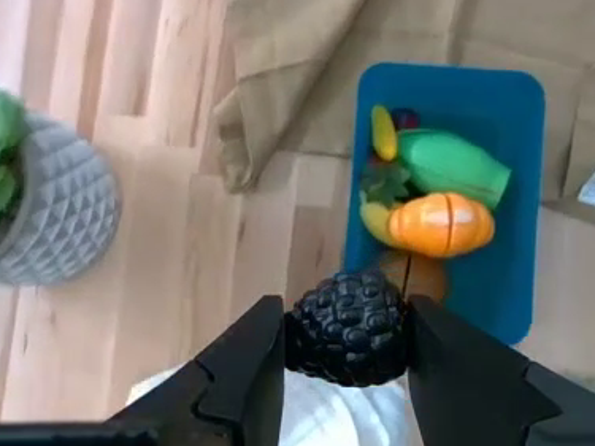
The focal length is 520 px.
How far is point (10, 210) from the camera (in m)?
0.300
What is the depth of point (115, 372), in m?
0.416
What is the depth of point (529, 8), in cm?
41.8
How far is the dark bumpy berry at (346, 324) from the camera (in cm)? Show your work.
Actual span ≈ 2.2 cm
Endpoints: (346, 273), (346, 384)
Span in pixels = 384 - 273 = 111 px
Distance from the camera = focal length × actual span / span in pixels = 520 × 2.2 / 111 = 10.3 cm
